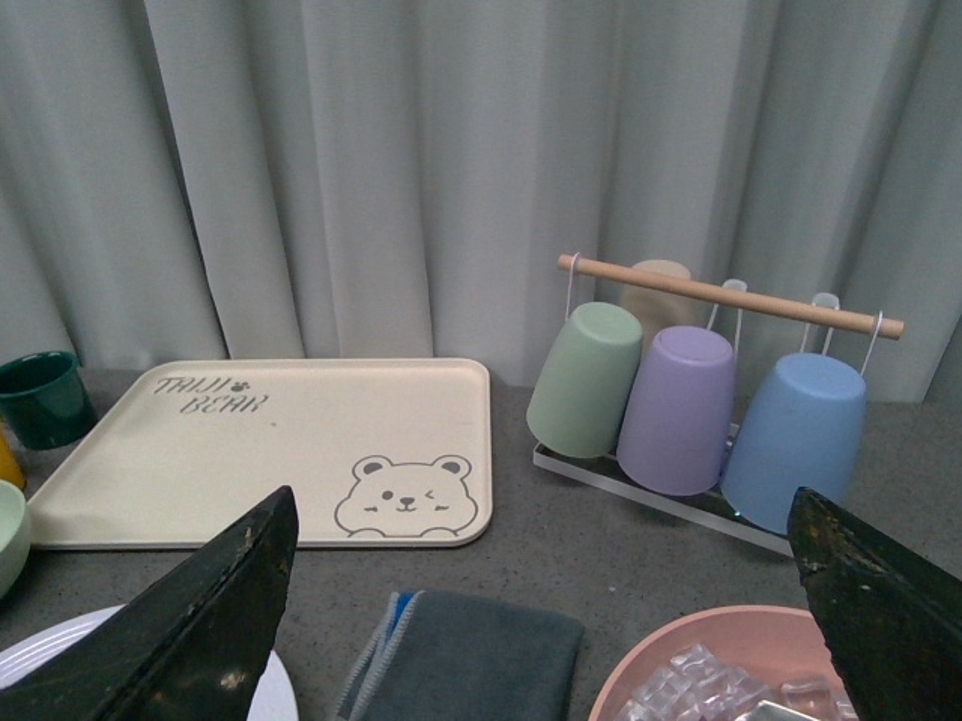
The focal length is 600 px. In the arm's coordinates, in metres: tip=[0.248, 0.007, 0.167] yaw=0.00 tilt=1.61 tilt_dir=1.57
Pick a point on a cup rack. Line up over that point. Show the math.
Cup rack: at (734, 302)
Spot straight below the gripper: below the picture
Offset right in the picture ≈ 0.178 m
Offset up in the picture ≈ 0.341 m
Picture right, in the arm's axes = (cos(yaw), sin(yaw)) = (cos(0.00), sin(0.00)) = (1.000, 0.000)
Picture up, in the arm's axes = (-sin(yaw), cos(yaw)) = (0.000, 1.000)
Move = offset right * picture right + offset up * picture up = 0.178 * (1.000, 0.000) + 0.341 * (0.000, 1.000) = (0.178, 0.341) m
New position = tip + move = (0.248, 0.007) + (0.178, 0.341) = (0.426, 0.348) m
Distance to move = sqrt(0.178^2 + 0.341^2) = 0.385 m
Lined up before moving (within 0.02 m)? 0.385 >= 0.02, so no
